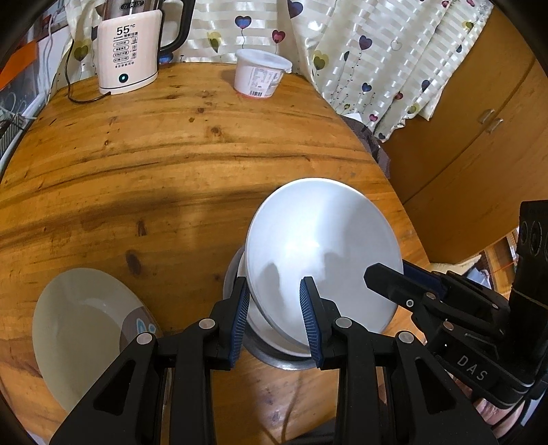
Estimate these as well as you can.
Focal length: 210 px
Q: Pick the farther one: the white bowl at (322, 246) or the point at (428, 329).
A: The white bowl at (322, 246)
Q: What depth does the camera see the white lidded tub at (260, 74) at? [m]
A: Roughly 0.318 m
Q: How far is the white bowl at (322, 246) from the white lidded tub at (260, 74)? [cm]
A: Roughly 34.9 cm
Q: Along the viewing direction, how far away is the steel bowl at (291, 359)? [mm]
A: Roughly 139 mm
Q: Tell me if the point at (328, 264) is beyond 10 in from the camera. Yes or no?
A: No
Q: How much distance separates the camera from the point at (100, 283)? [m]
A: Roughly 0.125 m
